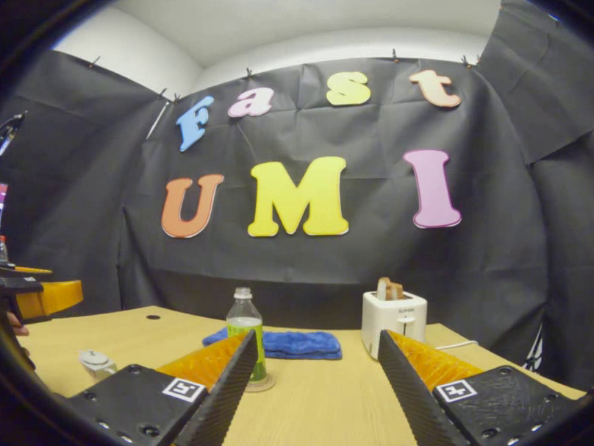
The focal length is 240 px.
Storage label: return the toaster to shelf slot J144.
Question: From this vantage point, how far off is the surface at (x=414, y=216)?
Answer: 671 millimeters

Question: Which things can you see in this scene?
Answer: I can see a bottle with a green label, a blue cloth, a white toaster with bread in it, colourful letters on a black backdrop, a wooden table and the gripper's fingers.

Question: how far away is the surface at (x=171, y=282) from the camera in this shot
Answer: 905 millimeters

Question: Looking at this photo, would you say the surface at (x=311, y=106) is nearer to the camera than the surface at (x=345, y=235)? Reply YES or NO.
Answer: NO

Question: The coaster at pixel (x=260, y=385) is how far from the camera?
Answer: 330 millimeters

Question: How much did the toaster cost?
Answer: I can't tell from the photo.

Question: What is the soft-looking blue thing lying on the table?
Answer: It looks like a folded blue cloth or towel.

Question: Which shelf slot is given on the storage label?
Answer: J144

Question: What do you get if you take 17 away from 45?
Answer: Taking 17 away from 45 leaves 28.

